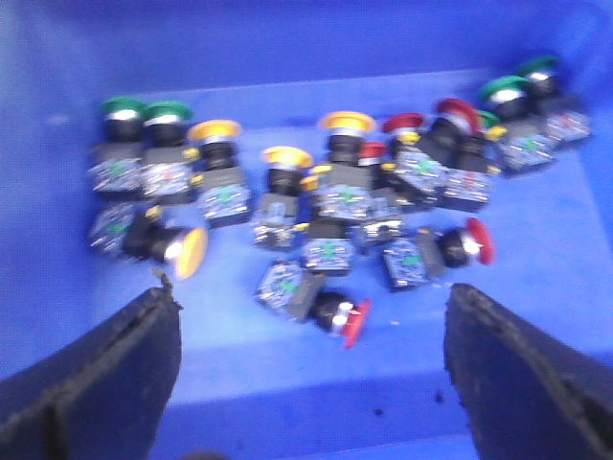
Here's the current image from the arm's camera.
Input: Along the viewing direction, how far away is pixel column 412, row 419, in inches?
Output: approx. 13.0 inches
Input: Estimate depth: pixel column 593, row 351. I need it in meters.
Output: approx. 0.347 meters
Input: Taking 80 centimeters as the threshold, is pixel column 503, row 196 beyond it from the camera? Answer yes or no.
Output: no
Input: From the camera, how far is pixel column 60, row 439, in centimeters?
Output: approx. 6.7 centimeters
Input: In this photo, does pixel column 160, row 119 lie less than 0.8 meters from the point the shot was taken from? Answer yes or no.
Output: yes
